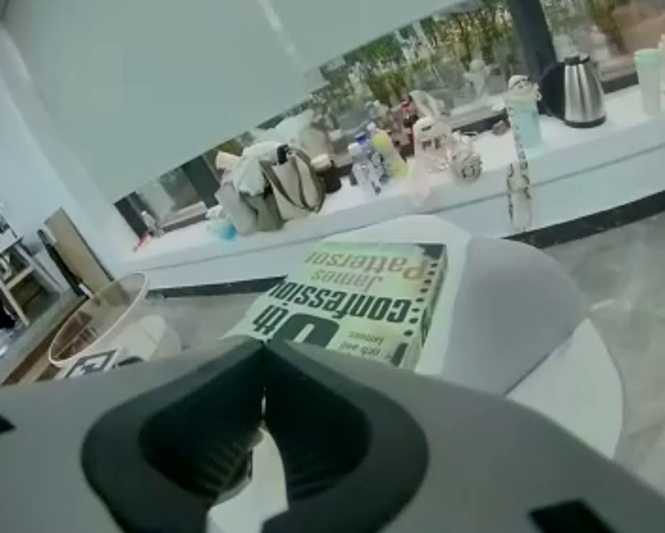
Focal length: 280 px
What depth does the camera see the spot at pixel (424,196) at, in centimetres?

87.4 centimetres

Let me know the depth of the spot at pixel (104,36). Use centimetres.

77.7 centimetres

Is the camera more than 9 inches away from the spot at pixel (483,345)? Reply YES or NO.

YES

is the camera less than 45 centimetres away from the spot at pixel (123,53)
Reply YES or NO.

NO

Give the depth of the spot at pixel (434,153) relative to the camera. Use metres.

0.871 metres

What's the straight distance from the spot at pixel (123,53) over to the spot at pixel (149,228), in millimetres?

1130 millimetres

